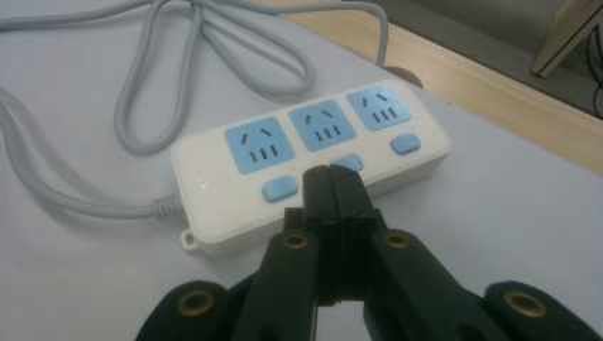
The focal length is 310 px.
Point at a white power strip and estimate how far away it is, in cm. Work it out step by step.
Location: (367, 130)
Edges: (183, 202), (438, 126)
Size in pixels = √((438 − 183)² + (202 − 126)²) = 266 px
Physical size ≈ 16.2 cm
Distance = focal length × physical size ÷ size in pixels = 310 × 16.2 ÷ 266 = 18.9 cm
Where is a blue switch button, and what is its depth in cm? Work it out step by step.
Location: (279, 188)
Edges: (263, 194), (295, 183)
Size in pixels = √((295 − 263)² + (194 − 183)²) = 34 px
Physical size ≈ 1.8 cm
Distance = focal length × physical size ÷ size in pixels = 310 × 1.8 ÷ 34 = 16.4 cm
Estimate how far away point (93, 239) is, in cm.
17.8
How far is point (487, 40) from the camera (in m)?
1.393
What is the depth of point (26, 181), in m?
0.179
